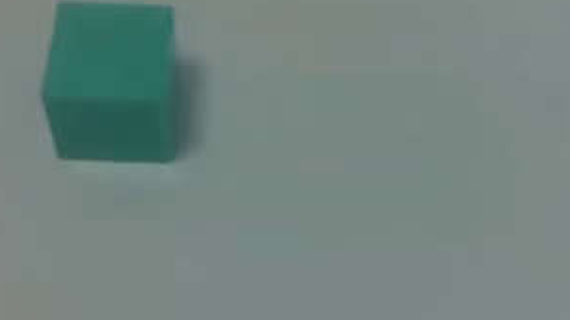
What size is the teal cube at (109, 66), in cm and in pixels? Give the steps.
Physical span ≈ 5.2 cm
Endpoints: (109, 4), (109, 159)
Apparent span = 159 − 4 = 155 px
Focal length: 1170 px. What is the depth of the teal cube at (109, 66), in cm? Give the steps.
Depth = focal length × physical span ÷ apparent span = 1170 × 5.2 ÷ 155 = 39.3 cm
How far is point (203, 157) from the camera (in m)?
0.407
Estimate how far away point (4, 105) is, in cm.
41.6
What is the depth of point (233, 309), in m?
0.374
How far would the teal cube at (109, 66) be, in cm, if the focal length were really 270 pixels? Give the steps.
Depth = focal length × physical span ÷ apparent span = 270 × 5.2 ÷ 155 = 9.1 cm
